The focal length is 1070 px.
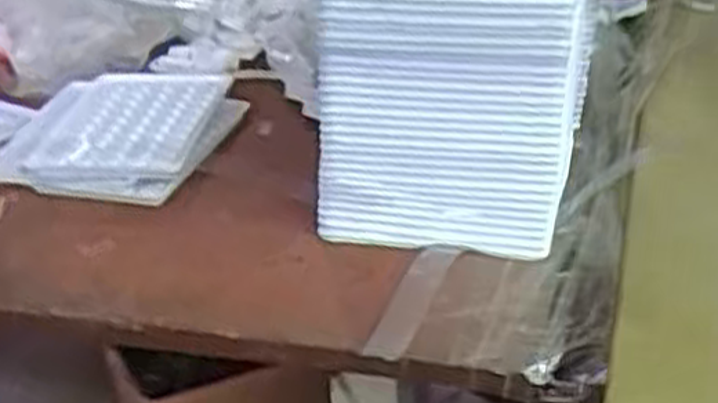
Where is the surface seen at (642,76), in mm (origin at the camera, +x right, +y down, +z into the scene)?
(180, -80, 665)

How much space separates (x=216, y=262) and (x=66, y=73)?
0.813ft

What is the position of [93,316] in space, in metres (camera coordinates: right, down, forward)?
(-0.132, 0.058, 0.548)

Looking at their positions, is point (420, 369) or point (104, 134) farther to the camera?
point (104, 134)

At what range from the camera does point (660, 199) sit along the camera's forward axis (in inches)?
20.53

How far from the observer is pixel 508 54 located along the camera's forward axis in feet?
1.69

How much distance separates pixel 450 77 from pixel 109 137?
0.24 metres

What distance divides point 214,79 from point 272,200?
15.3 centimetres

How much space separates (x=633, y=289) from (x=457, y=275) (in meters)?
0.11

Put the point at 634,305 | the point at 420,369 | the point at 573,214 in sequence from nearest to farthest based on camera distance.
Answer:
1. the point at 634,305
2. the point at 420,369
3. the point at 573,214

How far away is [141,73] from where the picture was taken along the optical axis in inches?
29.79

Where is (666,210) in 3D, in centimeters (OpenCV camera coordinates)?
(14.9, 0.4, 50.6)

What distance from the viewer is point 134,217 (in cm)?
61.8

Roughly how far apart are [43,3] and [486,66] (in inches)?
15.94

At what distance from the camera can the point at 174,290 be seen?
0.56m

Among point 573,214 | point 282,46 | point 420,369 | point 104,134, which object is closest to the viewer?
point 420,369

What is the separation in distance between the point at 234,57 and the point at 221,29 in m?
0.04

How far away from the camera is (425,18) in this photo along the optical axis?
52.8cm

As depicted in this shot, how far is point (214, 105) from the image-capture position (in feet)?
2.32

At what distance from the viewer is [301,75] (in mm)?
746

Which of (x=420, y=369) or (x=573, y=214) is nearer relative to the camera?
(x=420, y=369)

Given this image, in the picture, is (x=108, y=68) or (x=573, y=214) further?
(x=108, y=68)

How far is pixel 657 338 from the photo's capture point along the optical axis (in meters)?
0.44
